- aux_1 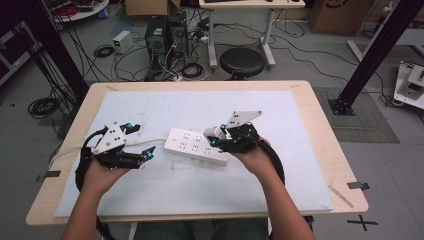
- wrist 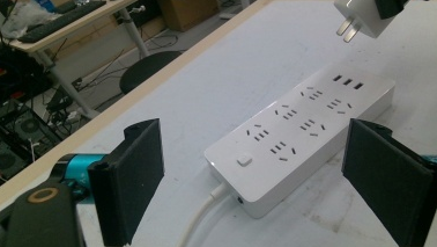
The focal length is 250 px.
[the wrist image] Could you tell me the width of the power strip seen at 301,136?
3.5 inches

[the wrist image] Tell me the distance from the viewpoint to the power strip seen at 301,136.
9.9 inches

